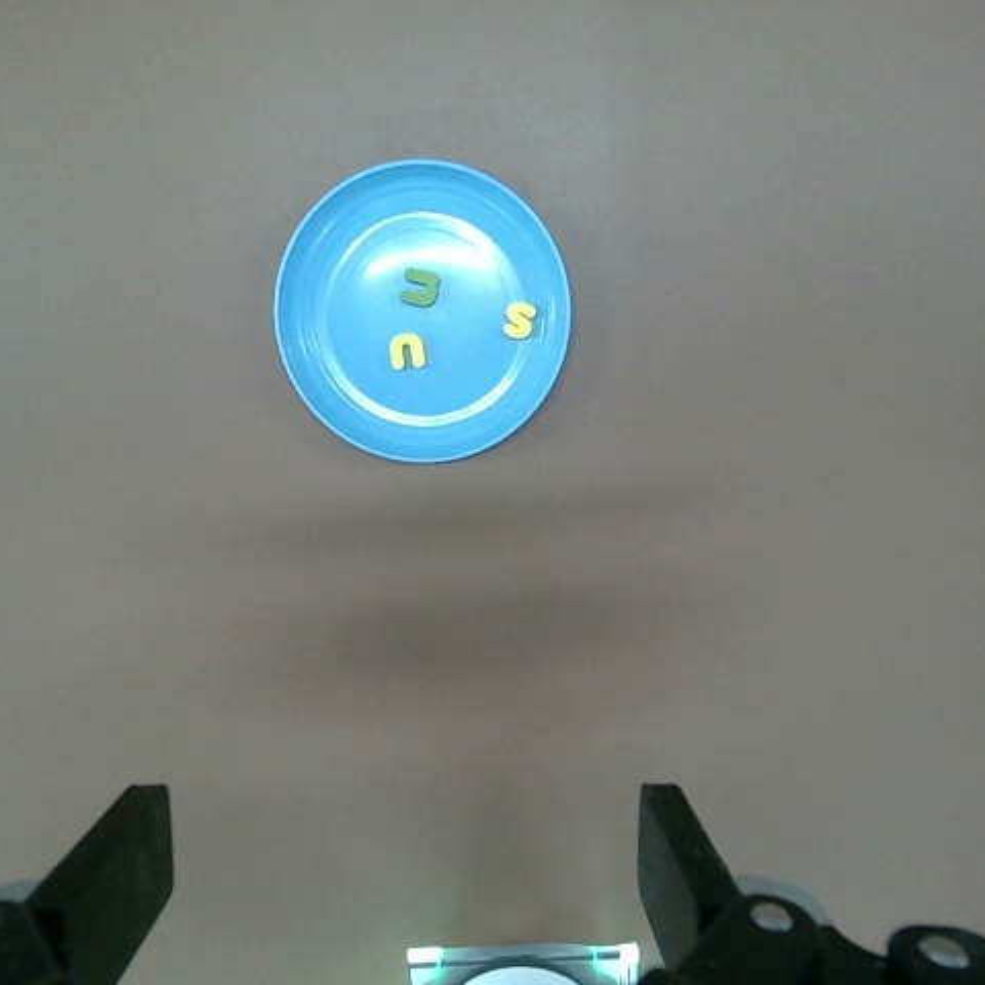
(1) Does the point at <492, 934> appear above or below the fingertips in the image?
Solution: below
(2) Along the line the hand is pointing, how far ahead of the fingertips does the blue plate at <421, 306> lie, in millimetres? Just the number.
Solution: 396
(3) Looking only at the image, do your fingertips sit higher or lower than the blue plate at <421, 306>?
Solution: lower
